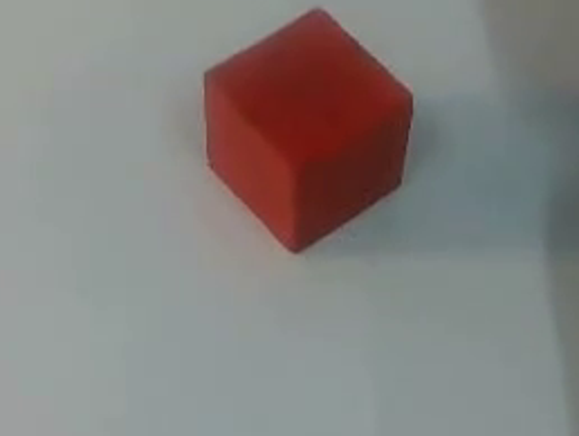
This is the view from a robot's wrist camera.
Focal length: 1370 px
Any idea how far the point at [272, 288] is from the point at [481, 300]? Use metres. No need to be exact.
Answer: 0.07
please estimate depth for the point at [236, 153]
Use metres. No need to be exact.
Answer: 0.45
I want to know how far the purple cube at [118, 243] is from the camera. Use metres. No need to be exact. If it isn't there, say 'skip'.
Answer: skip
